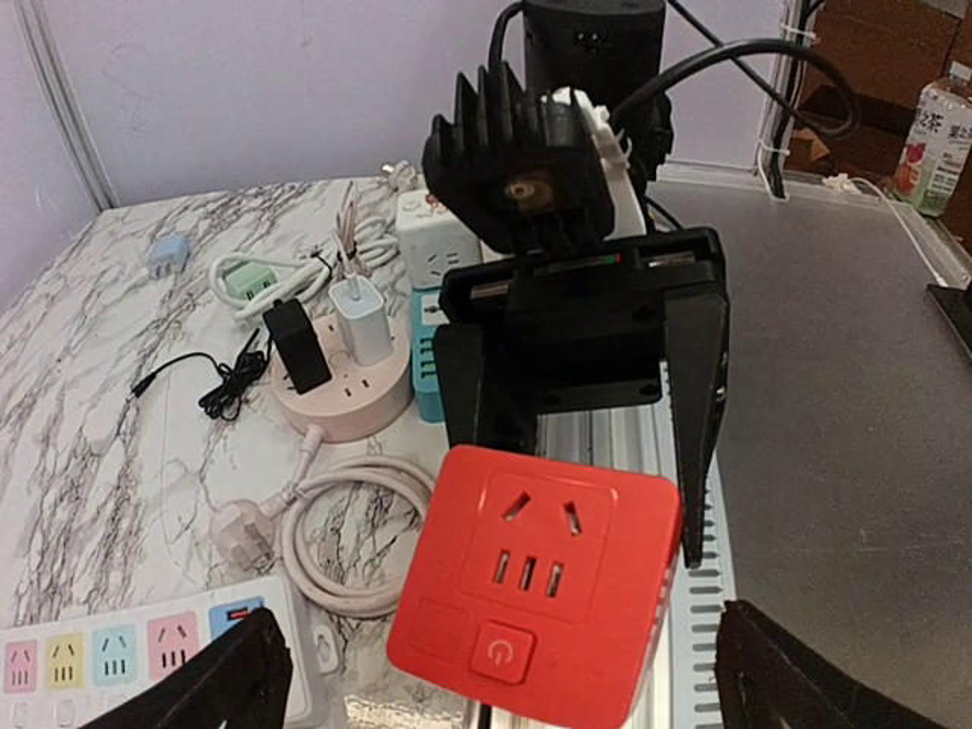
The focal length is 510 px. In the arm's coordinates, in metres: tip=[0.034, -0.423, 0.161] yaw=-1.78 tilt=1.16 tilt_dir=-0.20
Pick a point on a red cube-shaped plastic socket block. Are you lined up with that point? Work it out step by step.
Red cube-shaped plastic socket block: pixel (535, 599)
Where the gripper would land, going straight down: (501, 648)
Offset right in the image ≈ 0.008 m
Offset up in the image ≈ 0.011 m
Image right, in the arm's axes = (cos(yaw), sin(yaw)) = (cos(-1.78), sin(-1.78)) = (-0.208, -0.978)
Image up, in the arm's axes = (-sin(yaw), cos(yaw)) = (0.978, -0.208)
Move = offset right * image right + offset up * image up = 0.008 * (-0.208, -0.978) + 0.011 * (0.978, -0.208) = (0.009, -0.010) m
Target = tip + move = (0.034, -0.423) + (0.009, -0.010) = (0.043, -0.433) m
Distance to move = sqrt(0.009^2 + (-0.010)^2) = 0.013 m
Lined up (within 0.02 m)? 0.013 < 0.02, so yes
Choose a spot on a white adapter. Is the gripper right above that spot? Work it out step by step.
White adapter: pixel (436, 243)
Where the gripper would land, going straight down: (501, 648)
Offset right in the image ≈ -0.044 m
Offset up in the image ≈ 0.280 m
Image right, in the arm's axes = (cos(yaw), sin(yaw)) = (cos(-1.78), sin(-1.78)) = (-0.208, -0.978)
Image up, in the arm's axes = (-sin(yaw), cos(yaw)) = (0.978, -0.208)
Move = offset right * image right + offset up * image up = -0.044 * (-0.208, -0.978) + 0.280 * (0.978, -0.208) = (0.283, -0.015) m
Target = tip + move = (0.034, -0.423) + (0.283, -0.015) = (0.317, -0.438) m
Distance to move = sqrt(0.283^2 + (-0.015)^2) = 0.283 m
Lined up (within 0.02 m)? 0.283 >= 0.02, so no
